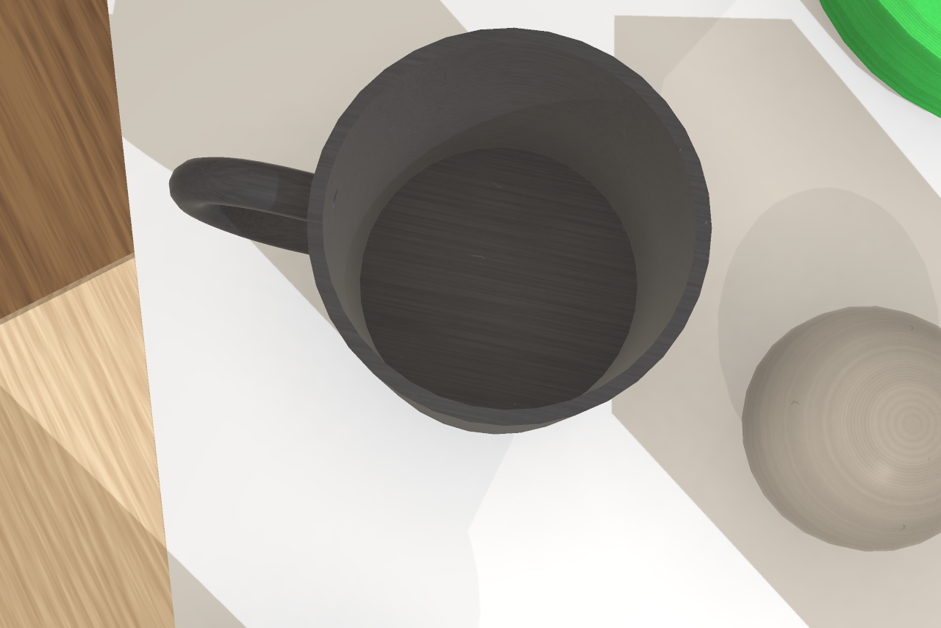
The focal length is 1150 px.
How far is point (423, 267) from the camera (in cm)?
29.8
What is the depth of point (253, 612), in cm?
29.1
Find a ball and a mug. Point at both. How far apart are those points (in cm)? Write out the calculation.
Ball: pixel (850, 428), depth ≈ 24.4 cm
Mug: pixel (489, 226), depth ≈ 30.0 cm
Difference in the image plane ≈ 8.9 cm
Depth difference = 30.0 - 24.4 = 5.6 cm
Straight-line distance = sqrt(difference in the image plane^2 + depth difference^2) = sqrt(8.9^2 + 5.6^2) = 10.5 cm
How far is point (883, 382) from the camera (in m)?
0.244
